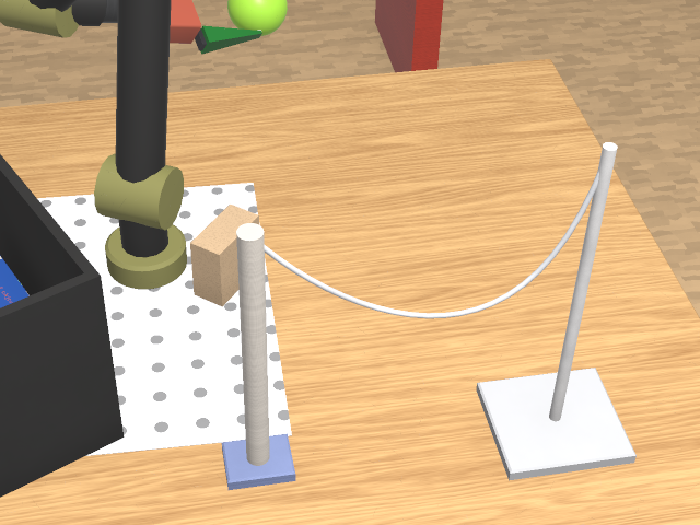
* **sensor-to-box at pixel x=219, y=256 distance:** 1.35m
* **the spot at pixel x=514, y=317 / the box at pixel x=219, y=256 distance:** 0.34m
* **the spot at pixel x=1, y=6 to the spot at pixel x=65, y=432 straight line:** 0.51m
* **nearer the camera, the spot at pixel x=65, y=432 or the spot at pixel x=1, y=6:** The spot at pixel x=65, y=432
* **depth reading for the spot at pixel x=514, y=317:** 1.40m
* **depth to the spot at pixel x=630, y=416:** 1.29m
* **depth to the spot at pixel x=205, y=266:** 1.37m
